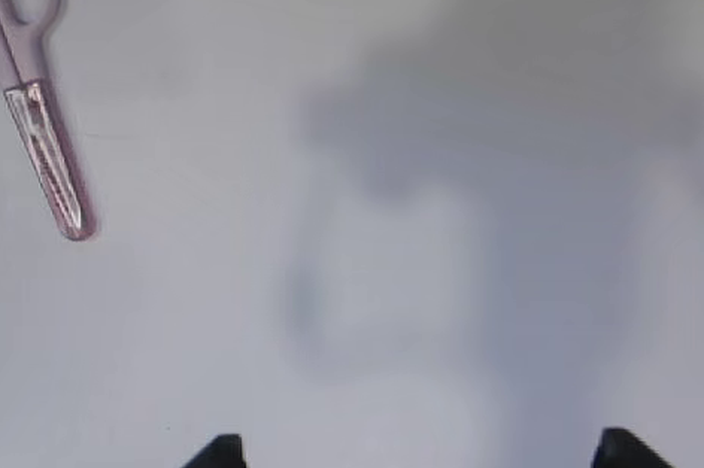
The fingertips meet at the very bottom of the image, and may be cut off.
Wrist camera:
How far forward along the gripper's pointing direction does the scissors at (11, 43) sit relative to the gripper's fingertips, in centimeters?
Around 23.5 centimeters to go.

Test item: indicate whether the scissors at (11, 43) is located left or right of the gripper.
Hmm, left.

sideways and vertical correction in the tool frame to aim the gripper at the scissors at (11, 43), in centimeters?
Go 16.7 centimeters to the left and 4.2 centimeters up.

